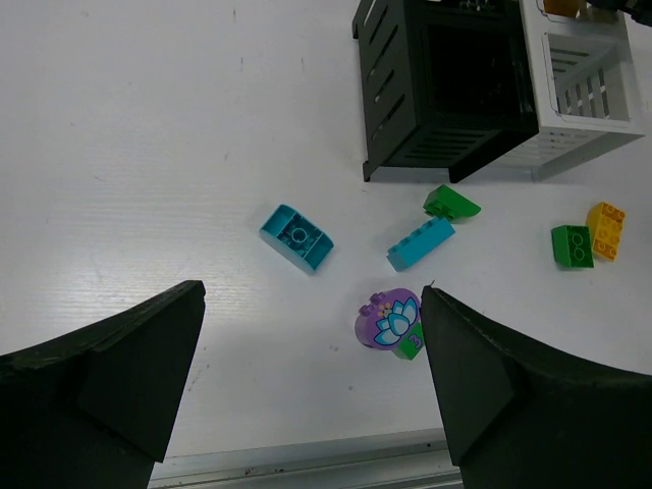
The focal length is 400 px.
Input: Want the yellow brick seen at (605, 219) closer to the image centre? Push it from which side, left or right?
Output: right
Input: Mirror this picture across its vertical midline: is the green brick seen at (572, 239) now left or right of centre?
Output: left
